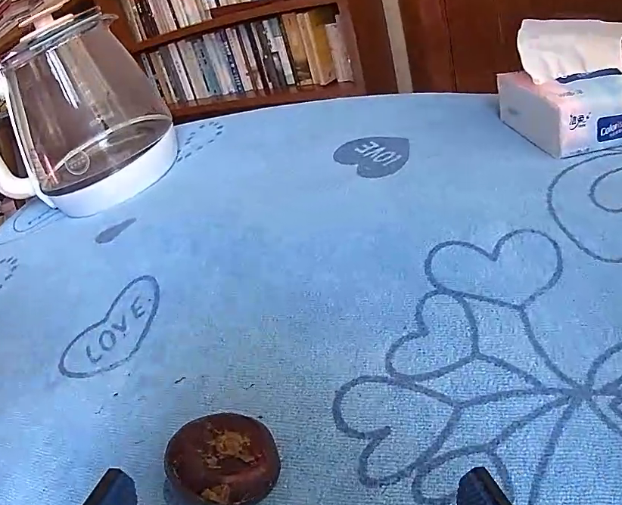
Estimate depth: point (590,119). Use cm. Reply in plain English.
Seen from the camera, point (590,119) lies at a depth of 30.4 cm.

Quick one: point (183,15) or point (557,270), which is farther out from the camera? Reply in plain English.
Between point (557,270) and point (183,15), the greater distance from the camera belongs to point (183,15).

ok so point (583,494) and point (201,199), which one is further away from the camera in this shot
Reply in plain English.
Of point (583,494) and point (201,199), the more remote from the camera is point (201,199).

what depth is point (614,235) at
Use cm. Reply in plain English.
In camera coordinates, point (614,235) has a depth of 23.5 cm.

